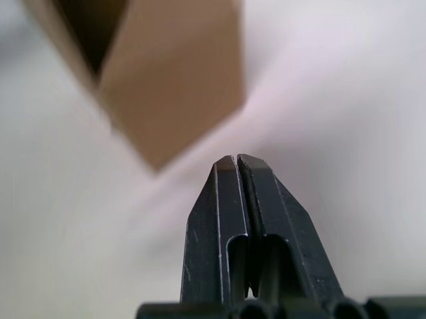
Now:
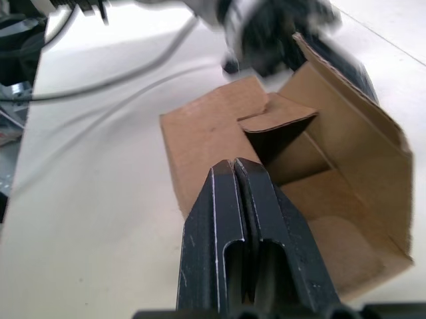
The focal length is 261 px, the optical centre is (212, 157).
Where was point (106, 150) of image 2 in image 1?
[0, 83]
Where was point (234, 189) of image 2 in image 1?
on the gripper
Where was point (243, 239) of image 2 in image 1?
on the gripper
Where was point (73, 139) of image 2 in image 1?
out of view
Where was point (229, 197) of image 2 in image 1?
on the gripper
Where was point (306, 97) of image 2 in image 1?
out of view
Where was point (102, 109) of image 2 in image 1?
out of view
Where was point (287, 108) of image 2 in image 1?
out of view
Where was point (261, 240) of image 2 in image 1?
on the gripper
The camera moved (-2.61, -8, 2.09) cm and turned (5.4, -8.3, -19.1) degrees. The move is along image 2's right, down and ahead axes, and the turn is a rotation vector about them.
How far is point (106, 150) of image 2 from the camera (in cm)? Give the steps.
In image 1: (0, 83)
Lens distortion: too large to triangulate
Estimated depth ≈ 21.2 cm
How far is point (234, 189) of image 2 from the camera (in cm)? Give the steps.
In image 1: it moves with the camera, so can't triangulate
Estimated depth ≈ 7.1 cm
